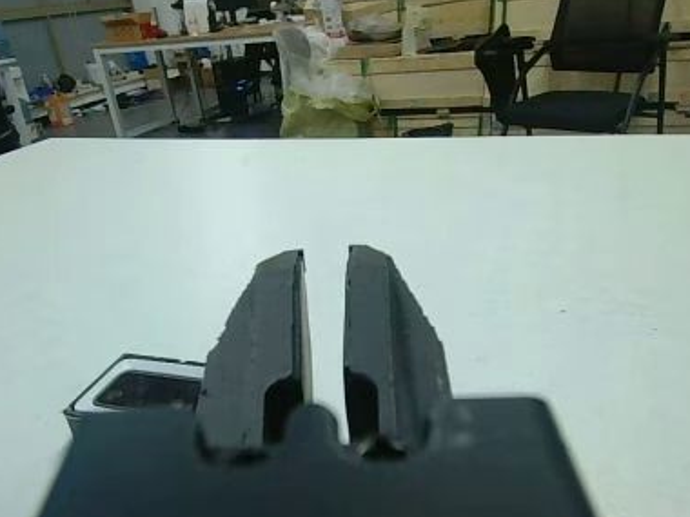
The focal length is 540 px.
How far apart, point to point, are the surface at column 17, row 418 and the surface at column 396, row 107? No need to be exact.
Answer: Best guess: 2.53 m.
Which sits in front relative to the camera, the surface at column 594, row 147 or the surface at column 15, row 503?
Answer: Going with the surface at column 15, row 503.
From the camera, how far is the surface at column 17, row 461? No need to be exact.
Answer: It's about 0.25 m away.
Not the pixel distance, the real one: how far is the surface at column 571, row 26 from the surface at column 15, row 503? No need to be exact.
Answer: Around 2.44 m, point to point.
